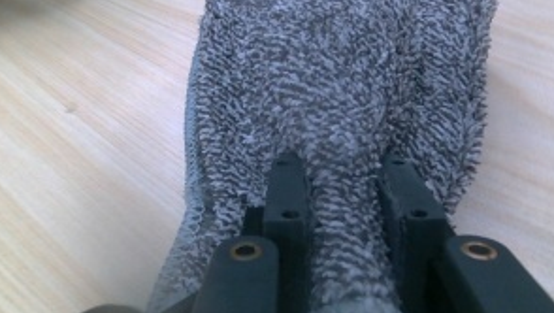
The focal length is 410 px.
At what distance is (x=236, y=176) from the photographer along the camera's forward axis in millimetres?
97

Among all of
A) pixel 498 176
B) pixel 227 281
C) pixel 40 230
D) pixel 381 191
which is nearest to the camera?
pixel 227 281

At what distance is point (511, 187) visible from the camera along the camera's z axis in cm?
13.7

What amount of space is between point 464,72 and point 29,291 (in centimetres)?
16.2

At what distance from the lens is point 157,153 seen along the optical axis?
6.65 inches

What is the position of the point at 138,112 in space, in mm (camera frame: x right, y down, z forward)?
(-60, -19, 182)

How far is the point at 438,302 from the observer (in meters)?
0.070

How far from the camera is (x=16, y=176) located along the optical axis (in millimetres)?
176

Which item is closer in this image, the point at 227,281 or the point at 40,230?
the point at 227,281

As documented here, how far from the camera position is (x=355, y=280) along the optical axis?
7.6cm

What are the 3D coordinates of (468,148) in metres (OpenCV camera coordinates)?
(0.053, -0.002, 0.109)

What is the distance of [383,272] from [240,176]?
0.039 meters

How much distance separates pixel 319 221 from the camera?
85 mm

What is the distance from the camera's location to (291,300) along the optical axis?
73 millimetres

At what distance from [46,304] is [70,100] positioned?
9.2cm

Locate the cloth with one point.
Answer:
(345, 78)

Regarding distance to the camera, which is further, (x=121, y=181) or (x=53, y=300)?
(x=121, y=181)

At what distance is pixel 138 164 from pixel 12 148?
62 millimetres
